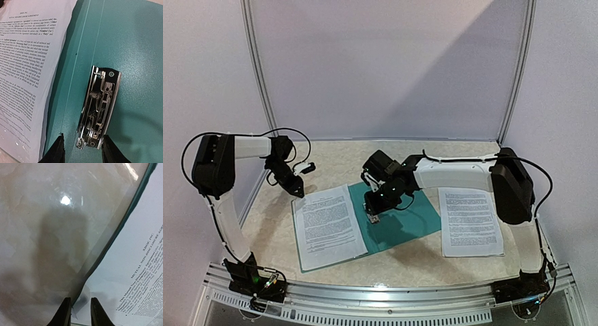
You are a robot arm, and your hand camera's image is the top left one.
(1) open gripper how much for the silver clip at (100, 108)? Tell me briefly.
Solution: Best guess: 3.3 centimetres.
